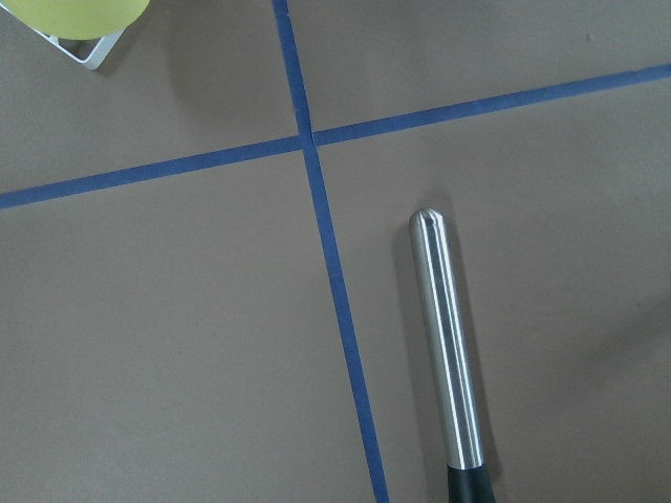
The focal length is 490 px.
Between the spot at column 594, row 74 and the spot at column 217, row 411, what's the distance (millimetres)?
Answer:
350 millimetres
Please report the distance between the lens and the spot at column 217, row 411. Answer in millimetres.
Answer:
334 millimetres
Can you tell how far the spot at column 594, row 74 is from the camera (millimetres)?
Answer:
338 millimetres
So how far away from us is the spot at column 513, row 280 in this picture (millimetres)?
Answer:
341 millimetres
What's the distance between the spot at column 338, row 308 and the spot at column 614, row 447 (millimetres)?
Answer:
225 millimetres
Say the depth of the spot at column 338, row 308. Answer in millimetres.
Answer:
335 millimetres
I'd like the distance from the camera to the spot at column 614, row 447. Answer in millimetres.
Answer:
350 millimetres
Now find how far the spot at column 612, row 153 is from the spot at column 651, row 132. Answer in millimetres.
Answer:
32 millimetres
